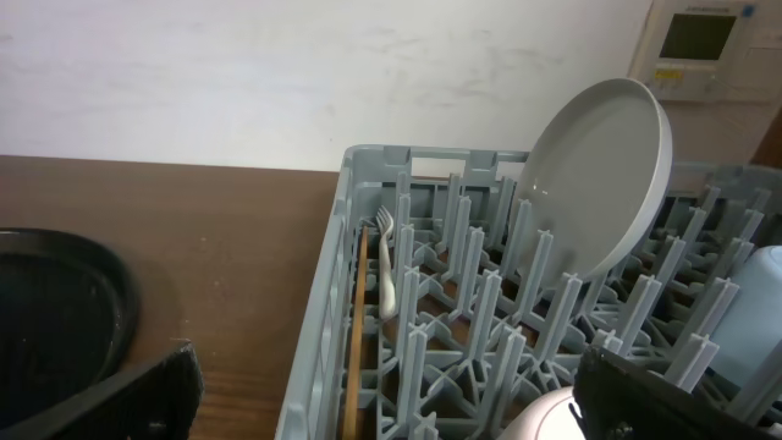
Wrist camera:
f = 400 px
(1) Estimate how much forward motion is left before the fingertips draw level with the light blue cup located at x=748, y=334. No need to be exact.
Solution: ~0.15 m
(2) Work out how far left or right the light blue cup located at x=748, y=334 is from the claw. No need to be exact.
Solution: 0.26 m right
(3) How far to go forward till I'm level with the white fork located at x=384, y=215? No need to be exact.
Solution: ~0.33 m
